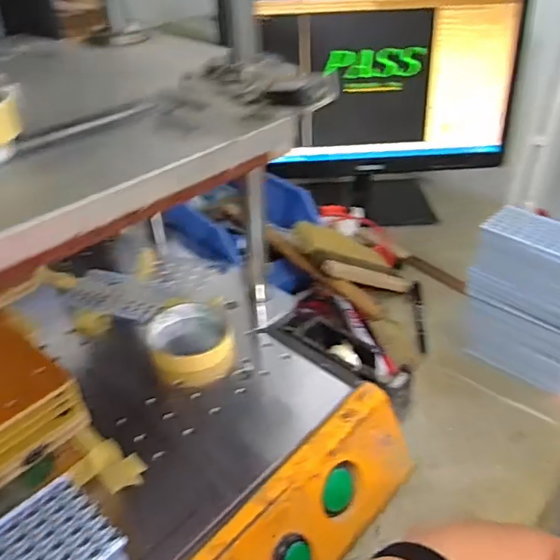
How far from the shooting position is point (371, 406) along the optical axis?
45.0 cm

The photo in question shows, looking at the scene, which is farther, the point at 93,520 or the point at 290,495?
the point at 290,495

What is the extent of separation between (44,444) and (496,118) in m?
0.728

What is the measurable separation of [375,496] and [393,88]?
58.1cm

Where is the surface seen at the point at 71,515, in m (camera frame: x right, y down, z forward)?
(-0.120, 0.136, 0.299)

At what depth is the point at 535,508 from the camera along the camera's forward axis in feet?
1.465

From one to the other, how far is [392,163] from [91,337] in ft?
1.812

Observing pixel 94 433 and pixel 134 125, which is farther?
pixel 94 433

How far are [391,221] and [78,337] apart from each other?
55.4cm

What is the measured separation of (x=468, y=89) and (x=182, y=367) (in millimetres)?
580

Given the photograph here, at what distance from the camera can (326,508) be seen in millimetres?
416

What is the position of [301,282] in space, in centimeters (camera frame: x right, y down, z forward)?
(2.8, 0.4, 65.9)

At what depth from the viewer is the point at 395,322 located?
670mm

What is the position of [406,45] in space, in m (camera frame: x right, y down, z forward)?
(0.180, -0.333, 0.753)

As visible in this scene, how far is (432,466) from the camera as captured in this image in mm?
491

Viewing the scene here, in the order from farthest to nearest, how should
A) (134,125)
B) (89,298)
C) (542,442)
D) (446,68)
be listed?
(446,68)
(89,298)
(542,442)
(134,125)

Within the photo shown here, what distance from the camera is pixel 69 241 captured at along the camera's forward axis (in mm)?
268

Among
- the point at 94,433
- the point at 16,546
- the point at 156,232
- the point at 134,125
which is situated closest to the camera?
the point at 16,546

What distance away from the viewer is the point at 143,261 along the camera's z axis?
2.049 ft

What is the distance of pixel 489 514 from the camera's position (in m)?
0.442

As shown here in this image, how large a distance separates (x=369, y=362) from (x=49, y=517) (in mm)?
324

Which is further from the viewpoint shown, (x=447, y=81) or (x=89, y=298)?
(x=447, y=81)

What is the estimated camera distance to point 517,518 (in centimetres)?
44.0
